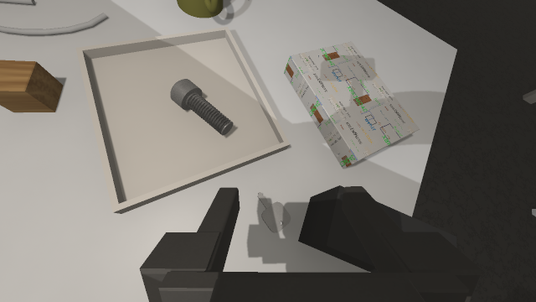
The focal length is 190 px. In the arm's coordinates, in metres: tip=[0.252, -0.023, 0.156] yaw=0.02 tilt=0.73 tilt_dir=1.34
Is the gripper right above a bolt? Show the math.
Bolt: pixel (193, 100)
Going straight down, the gripper lands at: (261, 212)
Gap right in the image ~ -0.083 m
Gap up in the image ~ 0.117 m
Image right, in the arm's axes = (cos(yaw), sin(yaw)) = (cos(0.02), sin(0.02)) = (1.000, 0.020)
Image up, in the arm's axes = (-sin(yaw), cos(yaw)) = (-0.020, 1.000)
Move = gap right * image right + gap up * image up = -0.083 * (1.000, 0.020) + 0.117 * (-0.020, 1.000) = (-0.085, 0.115) m
New position = tip + move = (0.252, -0.023) + (-0.085, 0.115) = (0.167, 0.092) m
Distance to move = sqrt((-0.085)**2 + 0.115**2) = 0.143 m
Lined up (within 0.02 m)? 0.143 >= 0.02, so no
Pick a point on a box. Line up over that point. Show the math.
Box: pixel (347, 101)
Going straight down, the gripper lands at: (261, 212)
Gap right in the image ~ 0.106 m
Gap up in the image ~ 0.136 m
Image right, in the arm's axes = (cos(yaw), sin(yaw)) = (cos(0.02), sin(0.02)) = (1.000, 0.020)
Image up, in the arm's axes = (-sin(yaw), cos(yaw)) = (-0.020, 1.000)
Move = gap right * image right + gap up * image up = 0.106 * (1.000, 0.020) + 0.136 * (-0.020, 1.000) = (0.103, 0.138) m
New position = tip + move = (0.252, -0.023) + (0.103, 0.138) = (0.355, 0.115) m
Distance to move = sqrt(0.103**2 + 0.138**2) = 0.172 m
Lined up before moving (within 0.02 m)? 0.172 >= 0.02, so no
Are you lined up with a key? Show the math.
Key: pixel (274, 215)
Going straight down, the gripper lands at: (261, 212)
Gap right in the image ~ 0.013 m
Gap up in the image ~ -0.002 m
Image right, in the arm's axes = (cos(yaw), sin(yaw)) = (cos(0.02), sin(0.02)) = (1.000, 0.020)
Image up, in the arm's axes = (-sin(yaw), cos(yaw)) = (-0.020, 1.000)
Move = gap right * image right + gap up * image up = 0.013 * (1.000, 0.020) + (-0.002) * (-0.020, 1.000) = (0.013, -0.002) m
New position = tip + move = (0.252, -0.023) + (0.013, -0.002) = (0.265, -0.025) m
Distance to move = sqrt(0.013**2 + (-0.002)**2) = 0.013 m
Lined up (within 0.02 m)? 0.013 < 0.02, so yes
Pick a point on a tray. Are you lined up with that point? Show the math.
Tray: pixel (164, 131)
Going straight down, the gripper lands at: (261, 212)
Gap right in the image ~ -0.113 m
Gap up in the image ~ 0.087 m
Image right, in the arm's axes = (cos(yaw), sin(yaw)) = (cos(0.02), sin(0.02)) = (1.000, 0.020)
Image up, in the arm's axes = (-sin(yaw), cos(yaw)) = (-0.020, 1.000)
Move = gap right * image right + gap up * image up = -0.113 * (1.000, 0.020) + 0.087 * (-0.020, 1.000) = (-0.115, 0.085) m
New position = tip + move = (0.252, -0.023) + (-0.115, 0.085) = (0.137, 0.062) m
Distance to move = sqrt((-0.115)**2 + 0.085**2) = 0.143 m
Lined up (within 0.02 m)? 0.143 >= 0.02, so no
